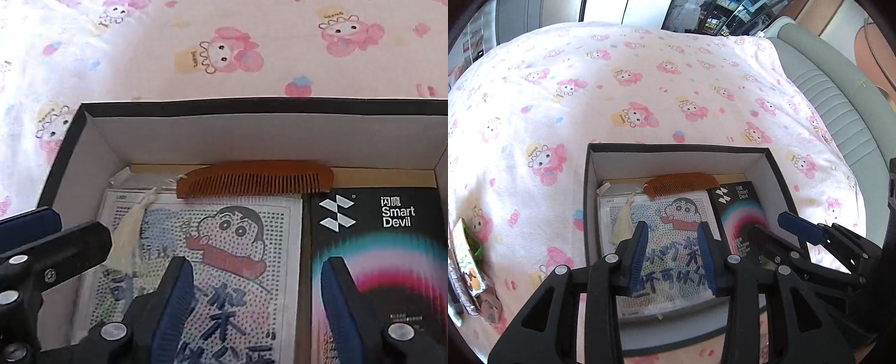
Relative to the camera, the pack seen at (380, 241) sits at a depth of 22 cm.
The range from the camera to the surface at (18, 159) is 36 cm.
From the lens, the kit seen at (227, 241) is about 25 cm away.
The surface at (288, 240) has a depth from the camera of 24 cm.
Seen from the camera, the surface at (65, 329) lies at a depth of 24 cm.
